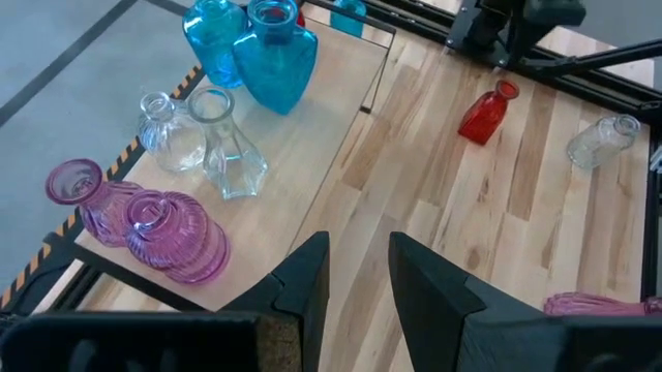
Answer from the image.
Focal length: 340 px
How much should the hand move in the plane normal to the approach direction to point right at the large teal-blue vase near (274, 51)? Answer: left 69 millimeters, up 71 millimeters
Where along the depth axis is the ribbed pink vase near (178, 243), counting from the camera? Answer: ~244 millimeters
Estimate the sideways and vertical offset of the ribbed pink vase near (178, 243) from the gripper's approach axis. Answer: left 124 millimeters, down 65 millimeters
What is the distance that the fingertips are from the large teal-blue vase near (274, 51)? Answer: ~279 millimeters
